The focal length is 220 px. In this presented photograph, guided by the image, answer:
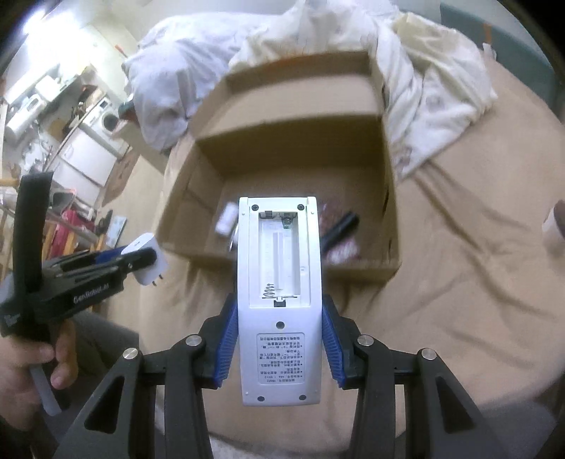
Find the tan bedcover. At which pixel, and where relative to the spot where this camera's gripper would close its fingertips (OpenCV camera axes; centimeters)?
(459, 265), offset (22.3, -1.1, 7.6)

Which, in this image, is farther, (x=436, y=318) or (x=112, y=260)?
(x=436, y=318)

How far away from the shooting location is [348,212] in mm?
289

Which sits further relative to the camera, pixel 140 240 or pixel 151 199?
pixel 151 199

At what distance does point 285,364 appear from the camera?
102 millimetres

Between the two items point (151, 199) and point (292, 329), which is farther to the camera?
point (151, 199)

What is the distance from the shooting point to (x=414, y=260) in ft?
0.767

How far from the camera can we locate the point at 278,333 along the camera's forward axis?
10.6 cm

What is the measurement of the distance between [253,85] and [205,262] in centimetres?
35.8

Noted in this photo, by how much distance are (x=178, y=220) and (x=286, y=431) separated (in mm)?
324

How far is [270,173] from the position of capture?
14.11 inches

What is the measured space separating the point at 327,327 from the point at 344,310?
159 millimetres

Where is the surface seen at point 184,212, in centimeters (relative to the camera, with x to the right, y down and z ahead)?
(-14.6, -4.9, 30.3)

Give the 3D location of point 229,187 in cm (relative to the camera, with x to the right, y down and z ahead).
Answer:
(-9.6, -10.6, 38.2)

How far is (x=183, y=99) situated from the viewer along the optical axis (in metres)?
0.476

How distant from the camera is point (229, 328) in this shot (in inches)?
3.62

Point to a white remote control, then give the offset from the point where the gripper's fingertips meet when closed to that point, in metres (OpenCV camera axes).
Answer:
[278, 293], offset (-0.002, -0.011, -0.015)

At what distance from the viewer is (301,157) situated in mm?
313

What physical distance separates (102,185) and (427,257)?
296.4 cm
